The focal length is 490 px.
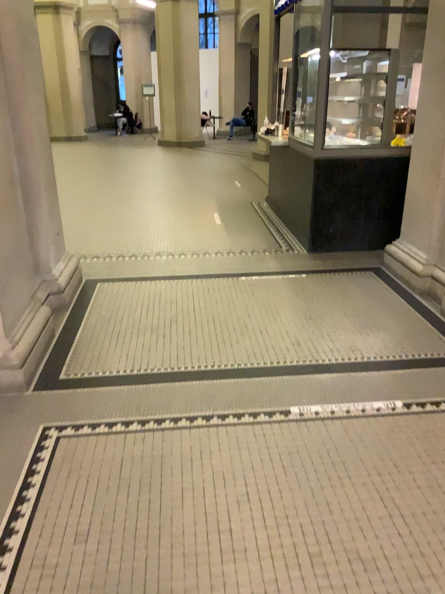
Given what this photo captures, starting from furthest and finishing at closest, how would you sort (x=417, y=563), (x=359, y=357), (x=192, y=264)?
(x=192, y=264)
(x=359, y=357)
(x=417, y=563)

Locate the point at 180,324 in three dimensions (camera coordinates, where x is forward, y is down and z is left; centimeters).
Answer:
(349, 24, 29)

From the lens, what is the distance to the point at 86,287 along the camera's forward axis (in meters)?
4.12

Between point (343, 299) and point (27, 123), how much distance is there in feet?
8.49

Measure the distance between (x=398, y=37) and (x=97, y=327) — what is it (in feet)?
12.1

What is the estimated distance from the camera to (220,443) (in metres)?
2.31

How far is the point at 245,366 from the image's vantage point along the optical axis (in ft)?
9.66

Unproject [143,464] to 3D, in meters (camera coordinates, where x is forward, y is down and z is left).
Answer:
(2.18, 0.76, 0.34)

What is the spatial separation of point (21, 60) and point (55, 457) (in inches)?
90.9

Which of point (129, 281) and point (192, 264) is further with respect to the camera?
point (192, 264)

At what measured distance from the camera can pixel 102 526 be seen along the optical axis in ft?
6.09

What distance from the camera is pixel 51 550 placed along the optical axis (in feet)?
5.81

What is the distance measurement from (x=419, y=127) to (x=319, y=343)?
2024 mm

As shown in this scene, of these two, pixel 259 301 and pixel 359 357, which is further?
pixel 259 301

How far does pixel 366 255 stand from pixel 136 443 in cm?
331

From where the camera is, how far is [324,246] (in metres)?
4.95

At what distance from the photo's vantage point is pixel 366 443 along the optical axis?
7.52 feet

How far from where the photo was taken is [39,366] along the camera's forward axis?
9.57 feet

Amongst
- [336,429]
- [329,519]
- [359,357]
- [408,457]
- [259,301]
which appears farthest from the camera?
[259,301]

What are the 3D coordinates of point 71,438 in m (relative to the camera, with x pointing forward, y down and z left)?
(2.34, 0.70, 0.71)

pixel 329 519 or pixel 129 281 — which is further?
pixel 129 281

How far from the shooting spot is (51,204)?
382cm

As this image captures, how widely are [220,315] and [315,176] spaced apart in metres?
1.97
